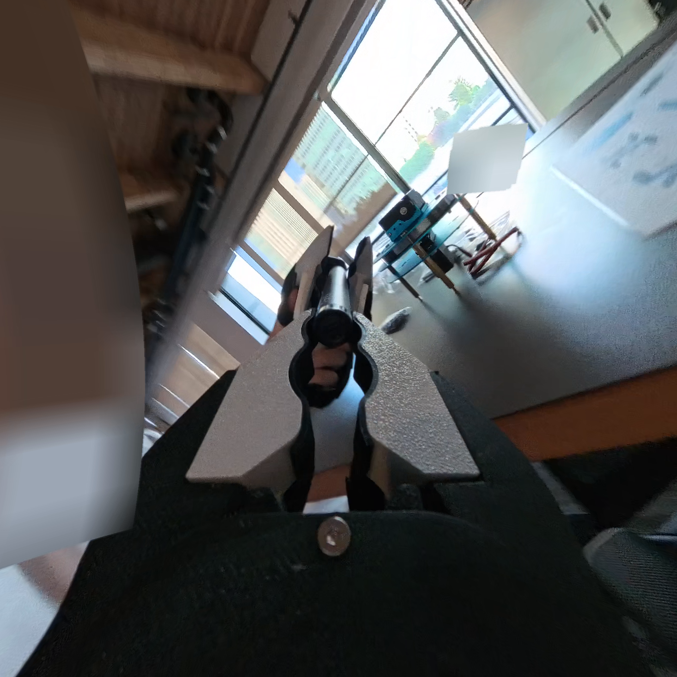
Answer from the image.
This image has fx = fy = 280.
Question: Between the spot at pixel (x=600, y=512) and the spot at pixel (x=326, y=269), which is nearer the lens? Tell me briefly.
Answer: Going with the spot at pixel (x=326, y=269).

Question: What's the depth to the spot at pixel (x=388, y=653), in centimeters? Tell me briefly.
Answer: Approximately 3.8cm.

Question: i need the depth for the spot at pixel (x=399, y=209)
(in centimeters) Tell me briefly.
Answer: Approximately 28.5cm.

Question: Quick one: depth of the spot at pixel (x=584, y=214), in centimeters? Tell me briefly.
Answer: 20.1cm from the camera.

